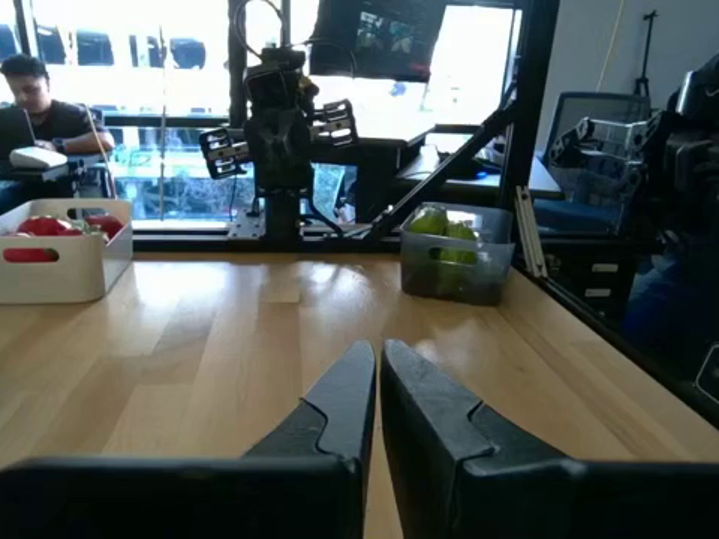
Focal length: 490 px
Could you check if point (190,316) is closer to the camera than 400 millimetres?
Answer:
no
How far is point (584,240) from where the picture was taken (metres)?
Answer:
The depth is 0.845 metres.
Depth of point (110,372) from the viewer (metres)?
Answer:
0.424 metres or so.
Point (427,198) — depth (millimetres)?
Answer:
Around 791 millimetres.
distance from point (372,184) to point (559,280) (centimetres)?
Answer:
The distance is about 46.8 centimetres.
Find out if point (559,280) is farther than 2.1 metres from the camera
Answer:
no
